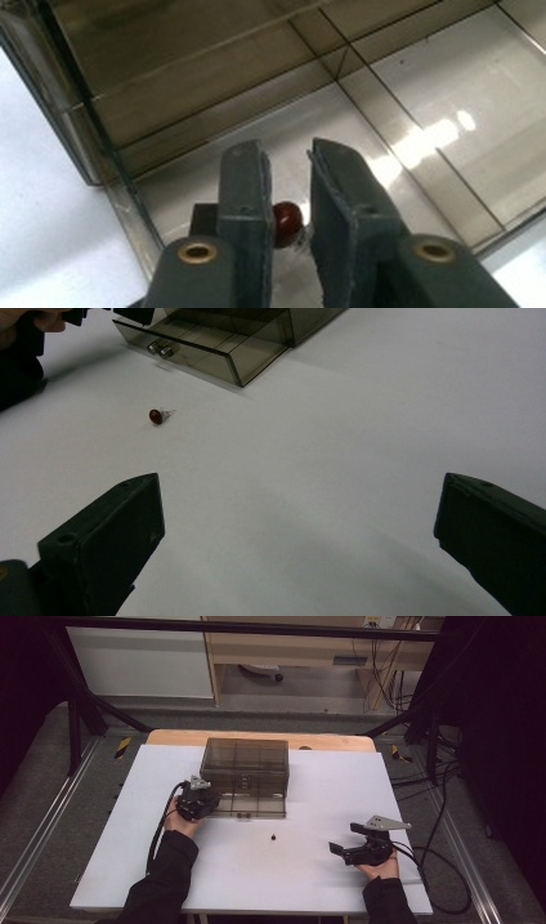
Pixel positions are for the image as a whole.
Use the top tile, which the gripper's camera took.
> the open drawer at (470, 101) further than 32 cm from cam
no
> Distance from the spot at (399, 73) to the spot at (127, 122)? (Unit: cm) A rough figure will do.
9
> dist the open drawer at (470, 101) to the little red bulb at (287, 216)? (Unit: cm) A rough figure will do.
9
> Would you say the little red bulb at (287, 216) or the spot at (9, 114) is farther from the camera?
spot at (9, 114)
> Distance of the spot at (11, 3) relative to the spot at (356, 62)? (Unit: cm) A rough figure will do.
11
